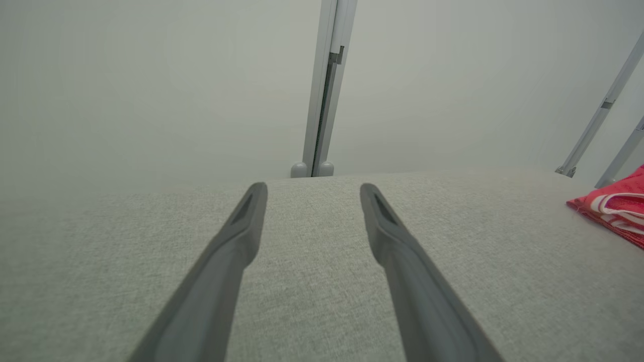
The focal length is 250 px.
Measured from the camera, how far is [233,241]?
0.247 ft

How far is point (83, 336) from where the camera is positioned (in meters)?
0.120

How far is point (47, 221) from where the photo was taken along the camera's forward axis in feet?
0.654

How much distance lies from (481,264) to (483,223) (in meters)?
0.070

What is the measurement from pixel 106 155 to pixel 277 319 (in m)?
0.493

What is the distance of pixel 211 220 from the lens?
0.222 m

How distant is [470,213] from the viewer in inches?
10.38

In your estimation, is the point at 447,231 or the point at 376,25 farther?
the point at 376,25

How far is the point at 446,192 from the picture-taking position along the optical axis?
30.9cm

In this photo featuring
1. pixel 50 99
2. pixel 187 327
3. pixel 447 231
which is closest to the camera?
pixel 187 327

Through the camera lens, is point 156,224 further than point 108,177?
No

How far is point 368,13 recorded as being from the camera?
47.8cm

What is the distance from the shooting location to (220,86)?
1.484ft

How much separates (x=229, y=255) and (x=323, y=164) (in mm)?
546

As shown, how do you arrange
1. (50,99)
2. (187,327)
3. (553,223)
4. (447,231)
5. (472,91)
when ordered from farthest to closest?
(472,91) → (50,99) → (553,223) → (447,231) → (187,327)

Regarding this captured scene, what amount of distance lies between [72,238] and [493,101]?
90.1cm

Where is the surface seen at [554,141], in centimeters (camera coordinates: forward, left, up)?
(88.1, -86.9, 13.0)

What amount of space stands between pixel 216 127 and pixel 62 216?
1.015 feet

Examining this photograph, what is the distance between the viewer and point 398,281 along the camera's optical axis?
6.9 centimetres

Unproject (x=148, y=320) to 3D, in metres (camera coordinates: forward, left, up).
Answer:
(0.133, 0.096, -0.080)

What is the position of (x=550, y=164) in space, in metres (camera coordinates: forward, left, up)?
(0.950, -0.920, 0.045)

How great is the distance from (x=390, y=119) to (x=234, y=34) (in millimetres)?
395

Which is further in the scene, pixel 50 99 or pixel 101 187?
pixel 101 187
